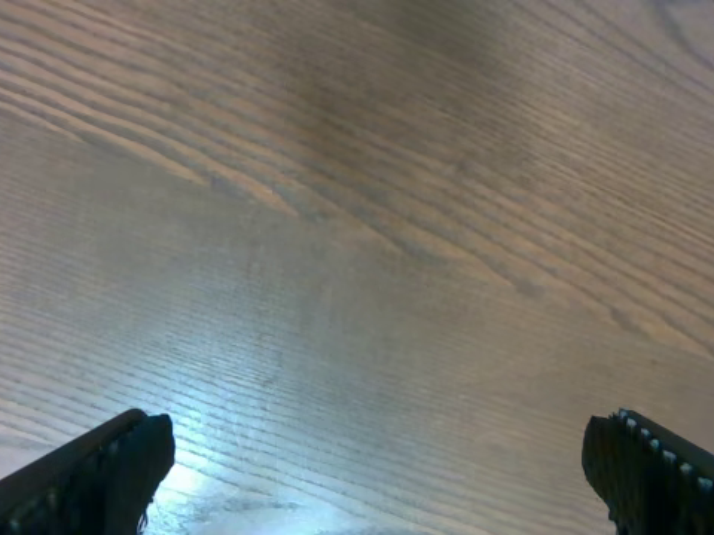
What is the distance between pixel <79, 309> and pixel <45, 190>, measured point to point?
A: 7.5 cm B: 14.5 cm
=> A
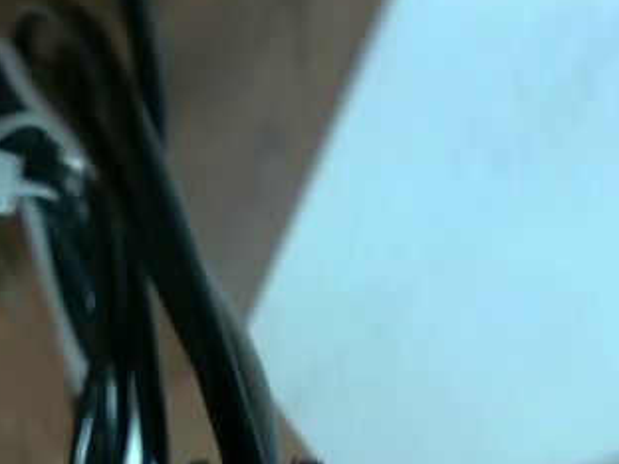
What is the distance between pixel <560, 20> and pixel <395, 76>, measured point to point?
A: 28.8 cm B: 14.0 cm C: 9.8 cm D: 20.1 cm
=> B
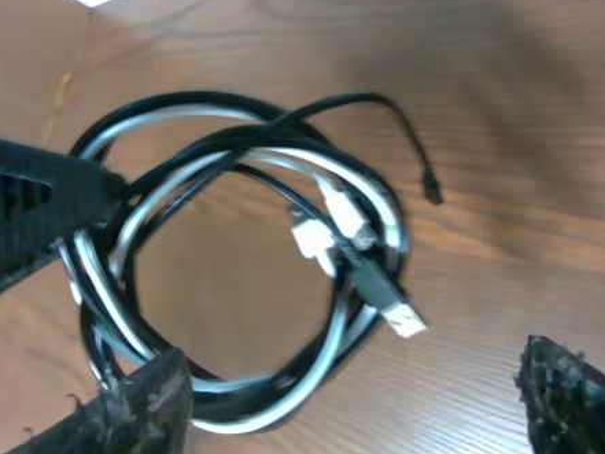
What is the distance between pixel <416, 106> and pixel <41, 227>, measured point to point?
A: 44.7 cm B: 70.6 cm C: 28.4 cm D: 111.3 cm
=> C
